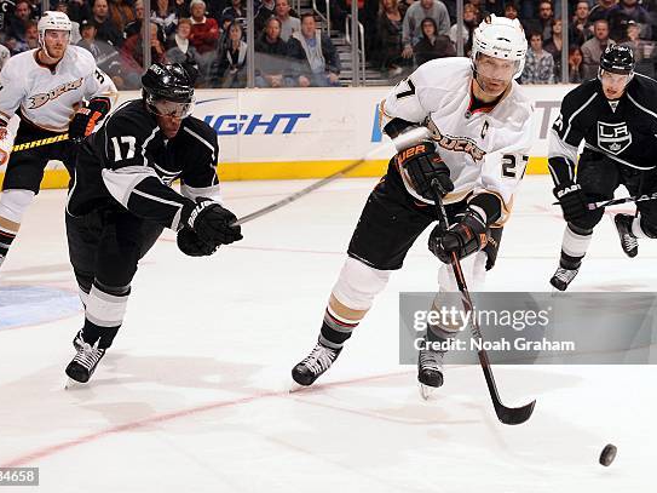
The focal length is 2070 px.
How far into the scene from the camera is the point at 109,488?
4.43 m

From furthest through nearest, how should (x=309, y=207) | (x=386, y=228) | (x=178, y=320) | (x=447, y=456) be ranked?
(x=309, y=207)
(x=178, y=320)
(x=386, y=228)
(x=447, y=456)

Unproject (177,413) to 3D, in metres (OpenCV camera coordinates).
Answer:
(-0.40, 0.44, 5.48)

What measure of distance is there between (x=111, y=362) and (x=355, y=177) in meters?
9.62

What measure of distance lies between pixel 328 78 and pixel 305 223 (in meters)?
3.97

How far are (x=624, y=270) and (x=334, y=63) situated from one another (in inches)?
267

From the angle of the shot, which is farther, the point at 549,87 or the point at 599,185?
the point at 549,87

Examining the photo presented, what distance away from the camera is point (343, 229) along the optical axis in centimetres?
1140

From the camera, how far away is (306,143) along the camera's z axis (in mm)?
15564

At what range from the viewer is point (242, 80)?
15343 millimetres

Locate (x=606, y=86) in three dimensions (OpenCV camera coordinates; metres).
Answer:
(1.06, -0.61, 7.86)

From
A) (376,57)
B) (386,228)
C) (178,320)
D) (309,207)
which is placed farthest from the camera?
(376,57)

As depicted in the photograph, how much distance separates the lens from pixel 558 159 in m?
8.15

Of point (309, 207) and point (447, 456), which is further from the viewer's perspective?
point (309, 207)

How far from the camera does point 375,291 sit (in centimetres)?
584

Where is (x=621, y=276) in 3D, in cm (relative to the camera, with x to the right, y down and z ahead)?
(127, 13, 895)

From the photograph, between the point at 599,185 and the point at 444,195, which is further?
the point at 599,185

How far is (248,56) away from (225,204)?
7.85 ft

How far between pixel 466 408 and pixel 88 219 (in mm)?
1275

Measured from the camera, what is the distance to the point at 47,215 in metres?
12.6

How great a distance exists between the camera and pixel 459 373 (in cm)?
618

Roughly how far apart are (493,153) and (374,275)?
1.60 ft

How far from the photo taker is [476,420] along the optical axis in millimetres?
5322
